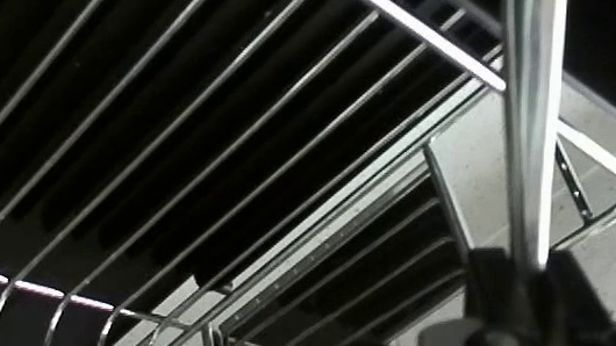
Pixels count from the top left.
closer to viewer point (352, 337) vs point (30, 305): point (30, 305)
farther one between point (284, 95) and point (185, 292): point (185, 292)
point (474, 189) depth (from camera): 339 millimetres
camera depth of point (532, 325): 134 millimetres
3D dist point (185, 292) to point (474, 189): 144 millimetres
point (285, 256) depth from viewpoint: 378 millimetres
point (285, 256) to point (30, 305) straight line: 114 millimetres
